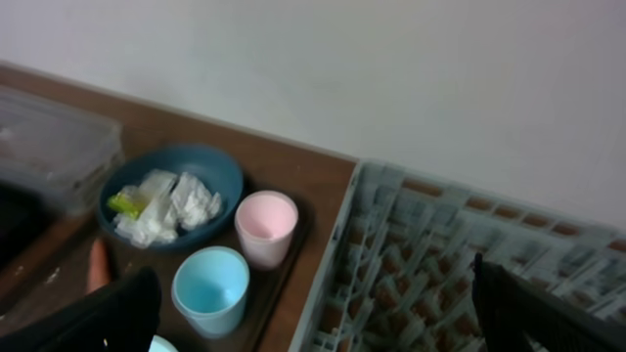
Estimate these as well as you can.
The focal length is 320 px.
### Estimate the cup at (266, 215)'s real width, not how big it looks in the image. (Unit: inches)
2.8

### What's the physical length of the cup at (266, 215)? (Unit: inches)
4.1

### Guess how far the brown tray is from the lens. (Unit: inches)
15.3

